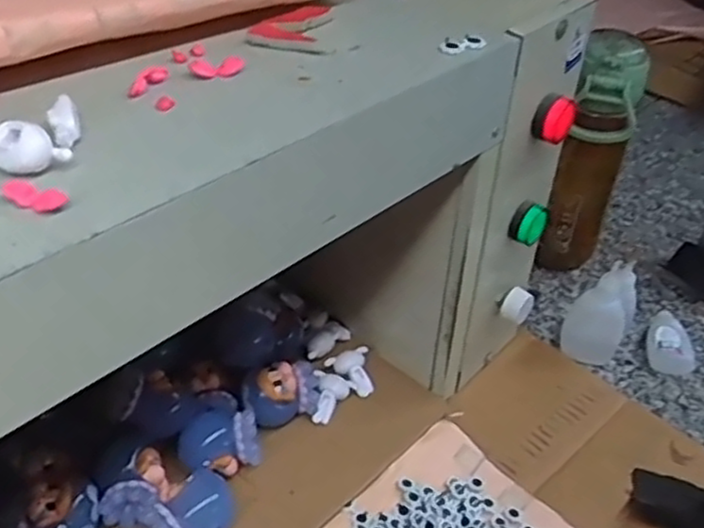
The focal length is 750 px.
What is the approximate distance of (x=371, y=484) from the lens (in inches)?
19.21

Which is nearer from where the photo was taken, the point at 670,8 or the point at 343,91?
the point at 343,91

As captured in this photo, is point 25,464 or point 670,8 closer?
point 25,464

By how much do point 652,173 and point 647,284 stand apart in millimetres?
190

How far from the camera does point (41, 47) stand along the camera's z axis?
305 mm

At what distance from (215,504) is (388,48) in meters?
0.269

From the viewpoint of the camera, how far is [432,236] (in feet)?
1.596

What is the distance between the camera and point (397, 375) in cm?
54.7

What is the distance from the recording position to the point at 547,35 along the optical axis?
0.404m

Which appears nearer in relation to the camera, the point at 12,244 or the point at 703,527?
the point at 12,244

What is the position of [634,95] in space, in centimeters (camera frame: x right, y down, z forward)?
(21.2, -12.6, 55.9)

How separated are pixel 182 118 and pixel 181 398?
8.44 inches

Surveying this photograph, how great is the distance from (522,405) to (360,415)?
0.123m

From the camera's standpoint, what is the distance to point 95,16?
317 mm

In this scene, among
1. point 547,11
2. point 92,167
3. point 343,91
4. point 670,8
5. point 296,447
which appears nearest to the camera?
point 92,167

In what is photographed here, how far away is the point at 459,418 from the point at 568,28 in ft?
0.883

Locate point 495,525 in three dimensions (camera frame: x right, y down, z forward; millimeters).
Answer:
(89, 163, 464)

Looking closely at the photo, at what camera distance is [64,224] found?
9.72 inches

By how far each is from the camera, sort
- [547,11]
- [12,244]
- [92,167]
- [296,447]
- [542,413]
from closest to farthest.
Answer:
1. [12,244]
2. [92,167]
3. [547,11]
4. [296,447]
5. [542,413]

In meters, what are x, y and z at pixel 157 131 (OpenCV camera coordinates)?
(-0.079, -0.054, 0.302)

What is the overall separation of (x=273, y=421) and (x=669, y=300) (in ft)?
1.200

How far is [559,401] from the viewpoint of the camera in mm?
554

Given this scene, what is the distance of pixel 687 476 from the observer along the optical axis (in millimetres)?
504
